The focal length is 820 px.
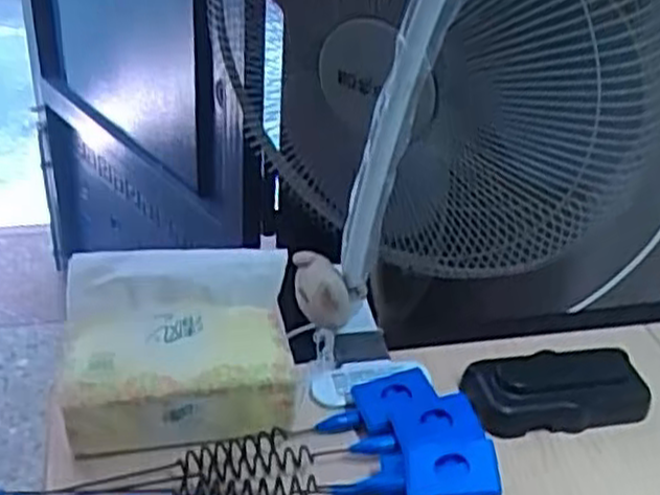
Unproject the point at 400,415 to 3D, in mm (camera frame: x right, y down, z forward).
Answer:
(39, 93, 452)

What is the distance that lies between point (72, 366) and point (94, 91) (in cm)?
99.5

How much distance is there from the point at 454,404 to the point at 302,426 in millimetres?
85

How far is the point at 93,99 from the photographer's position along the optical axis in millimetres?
1346

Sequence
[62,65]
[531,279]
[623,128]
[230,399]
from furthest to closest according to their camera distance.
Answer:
[62,65] > [531,279] > [623,128] > [230,399]

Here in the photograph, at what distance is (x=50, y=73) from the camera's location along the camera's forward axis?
1337 mm

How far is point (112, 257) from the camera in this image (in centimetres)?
43.7

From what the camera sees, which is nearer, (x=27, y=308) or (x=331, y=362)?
(x=331, y=362)

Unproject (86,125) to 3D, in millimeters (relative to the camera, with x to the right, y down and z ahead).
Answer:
(-390, -196, 1320)

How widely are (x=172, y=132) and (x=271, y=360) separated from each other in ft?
2.810

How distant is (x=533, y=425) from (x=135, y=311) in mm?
231

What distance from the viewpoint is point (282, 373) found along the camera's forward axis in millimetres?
429

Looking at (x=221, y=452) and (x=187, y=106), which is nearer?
(x=221, y=452)

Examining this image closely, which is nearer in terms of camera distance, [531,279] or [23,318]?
[531,279]

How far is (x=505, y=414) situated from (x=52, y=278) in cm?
135.7

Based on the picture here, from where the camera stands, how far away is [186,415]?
0.429m

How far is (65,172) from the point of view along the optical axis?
5.010 feet

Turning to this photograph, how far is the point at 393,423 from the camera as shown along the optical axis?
446 mm

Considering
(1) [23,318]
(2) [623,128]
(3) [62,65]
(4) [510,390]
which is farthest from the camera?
(1) [23,318]

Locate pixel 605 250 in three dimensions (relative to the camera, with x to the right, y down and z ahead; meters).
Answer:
(0.265, 0.003, 0.788)

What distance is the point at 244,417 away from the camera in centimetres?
43.7

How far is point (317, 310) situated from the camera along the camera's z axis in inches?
19.68

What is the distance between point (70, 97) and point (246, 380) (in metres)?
1.010
